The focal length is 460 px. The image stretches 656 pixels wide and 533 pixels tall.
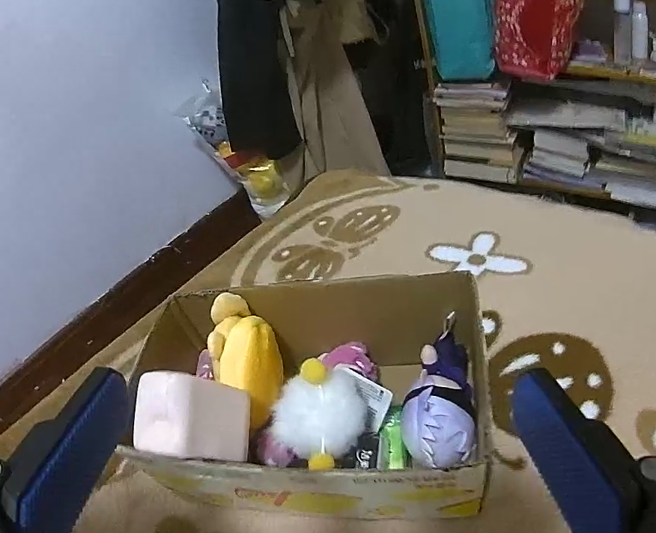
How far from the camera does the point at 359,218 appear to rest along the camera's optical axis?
61.6cm

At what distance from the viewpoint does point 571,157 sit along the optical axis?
1029 millimetres

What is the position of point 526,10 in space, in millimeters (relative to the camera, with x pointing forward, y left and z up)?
(796, -420, 531)

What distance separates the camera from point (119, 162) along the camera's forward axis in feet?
3.744

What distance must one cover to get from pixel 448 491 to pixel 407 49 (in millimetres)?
1198

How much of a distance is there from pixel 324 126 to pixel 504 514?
1.107 metres

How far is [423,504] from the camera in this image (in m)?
0.265

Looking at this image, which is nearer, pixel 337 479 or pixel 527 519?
pixel 337 479

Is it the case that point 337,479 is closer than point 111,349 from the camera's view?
Yes

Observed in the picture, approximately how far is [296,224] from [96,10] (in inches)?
33.84

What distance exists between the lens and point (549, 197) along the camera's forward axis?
3.726 feet

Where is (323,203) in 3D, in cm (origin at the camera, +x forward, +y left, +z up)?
(67.4, 0.7, 9.2)

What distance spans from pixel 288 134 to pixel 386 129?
274mm

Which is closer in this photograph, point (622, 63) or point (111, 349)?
point (111, 349)

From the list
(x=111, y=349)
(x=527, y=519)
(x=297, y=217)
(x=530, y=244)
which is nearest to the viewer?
(x=527, y=519)

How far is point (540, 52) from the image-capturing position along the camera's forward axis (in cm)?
84.5

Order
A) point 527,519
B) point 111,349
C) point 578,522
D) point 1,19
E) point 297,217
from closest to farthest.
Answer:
1. point 578,522
2. point 527,519
3. point 111,349
4. point 297,217
5. point 1,19

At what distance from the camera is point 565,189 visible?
106.4 centimetres

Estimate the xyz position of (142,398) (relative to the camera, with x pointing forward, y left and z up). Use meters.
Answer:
(0.256, 0.111, -0.081)

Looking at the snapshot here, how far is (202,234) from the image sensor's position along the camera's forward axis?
4.638 feet

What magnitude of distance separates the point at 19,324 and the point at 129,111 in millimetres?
656

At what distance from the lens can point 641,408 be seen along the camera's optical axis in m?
0.299

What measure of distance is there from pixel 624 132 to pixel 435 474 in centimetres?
104.9
